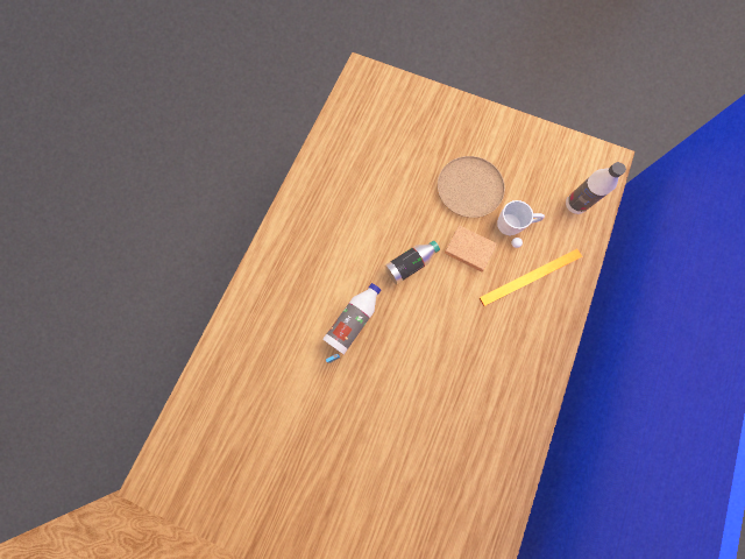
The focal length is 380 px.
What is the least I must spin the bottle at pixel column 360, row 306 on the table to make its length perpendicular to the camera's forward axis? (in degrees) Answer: 55
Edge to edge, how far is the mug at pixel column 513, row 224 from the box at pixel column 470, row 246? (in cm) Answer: 3.8
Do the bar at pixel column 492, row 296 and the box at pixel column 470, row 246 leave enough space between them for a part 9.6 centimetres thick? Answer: no
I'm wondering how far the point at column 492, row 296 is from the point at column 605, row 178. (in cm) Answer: 35.9
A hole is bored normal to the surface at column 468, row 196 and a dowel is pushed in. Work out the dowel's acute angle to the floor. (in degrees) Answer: 90
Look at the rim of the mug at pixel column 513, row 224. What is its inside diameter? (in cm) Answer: 6.8
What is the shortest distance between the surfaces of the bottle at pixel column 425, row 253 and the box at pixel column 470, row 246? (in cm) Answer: 1.6
